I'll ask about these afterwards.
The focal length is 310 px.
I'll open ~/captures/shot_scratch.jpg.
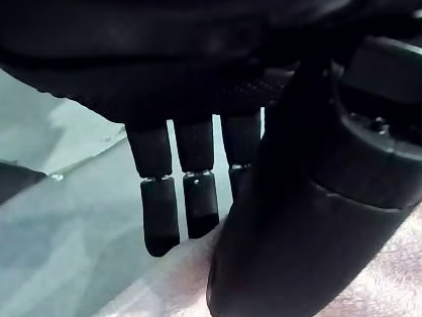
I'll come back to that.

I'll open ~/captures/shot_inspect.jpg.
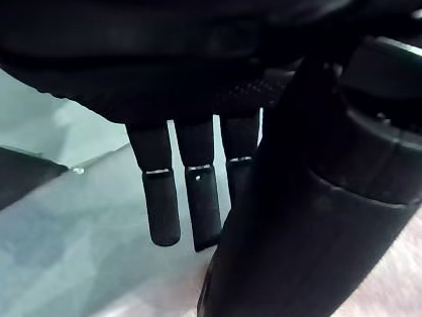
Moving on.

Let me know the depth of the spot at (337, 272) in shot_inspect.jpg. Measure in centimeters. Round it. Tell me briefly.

Maybe 6 centimetres.

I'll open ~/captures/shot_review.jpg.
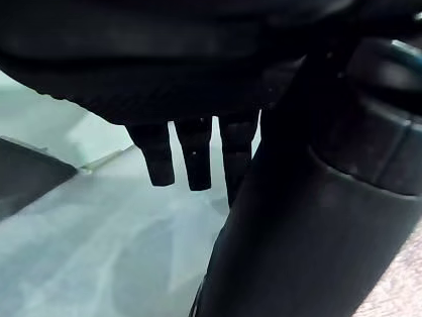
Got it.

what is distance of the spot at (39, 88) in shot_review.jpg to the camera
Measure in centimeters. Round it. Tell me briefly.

Roughly 7 centimetres.

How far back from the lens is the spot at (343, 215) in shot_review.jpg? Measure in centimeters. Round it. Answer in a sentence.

It's roughly 5 centimetres from the lens.

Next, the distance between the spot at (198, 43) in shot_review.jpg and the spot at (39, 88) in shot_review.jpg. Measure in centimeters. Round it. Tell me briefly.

approx 3 centimetres

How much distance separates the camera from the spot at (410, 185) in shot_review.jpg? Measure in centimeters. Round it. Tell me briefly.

5 centimetres, roughly.

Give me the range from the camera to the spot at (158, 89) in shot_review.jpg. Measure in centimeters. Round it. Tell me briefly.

7 centimetres or so.

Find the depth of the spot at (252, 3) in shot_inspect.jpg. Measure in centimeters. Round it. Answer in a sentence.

The depth is 5 centimetres.

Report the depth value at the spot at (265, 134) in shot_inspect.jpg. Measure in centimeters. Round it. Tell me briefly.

Estimated at 6 centimetres.

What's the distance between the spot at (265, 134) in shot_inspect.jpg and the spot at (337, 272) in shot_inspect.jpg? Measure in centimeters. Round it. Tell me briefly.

About 3 centimetres.

